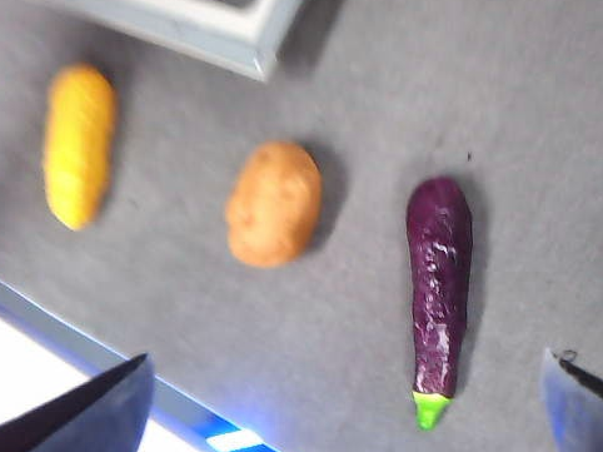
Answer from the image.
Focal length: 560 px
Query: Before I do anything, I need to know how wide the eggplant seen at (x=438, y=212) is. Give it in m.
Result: 0.035 m
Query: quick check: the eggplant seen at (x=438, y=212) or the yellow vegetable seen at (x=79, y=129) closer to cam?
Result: the eggplant
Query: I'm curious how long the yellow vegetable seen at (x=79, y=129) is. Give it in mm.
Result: 134 mm
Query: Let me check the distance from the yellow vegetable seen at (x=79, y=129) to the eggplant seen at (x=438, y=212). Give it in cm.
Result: 29.9 cm
